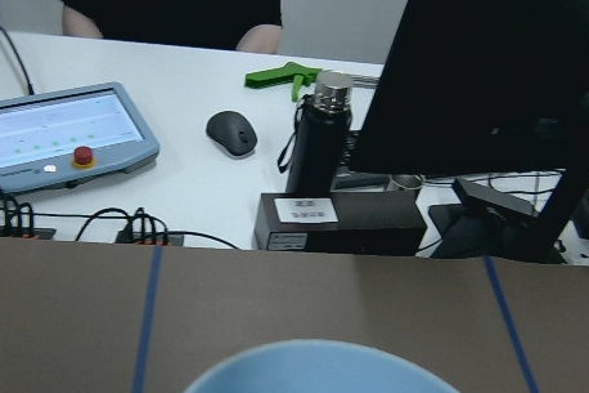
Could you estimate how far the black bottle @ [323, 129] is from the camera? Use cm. 76.6 centimeters, roughly.
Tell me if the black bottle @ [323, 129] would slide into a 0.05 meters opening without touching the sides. no
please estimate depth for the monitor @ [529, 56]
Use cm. Maybe 65.7 centimeters.
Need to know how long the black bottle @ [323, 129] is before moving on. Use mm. Roughly 166 millimeters at its longest.
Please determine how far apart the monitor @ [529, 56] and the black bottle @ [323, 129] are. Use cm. The distance is about 25.0 centimeters.
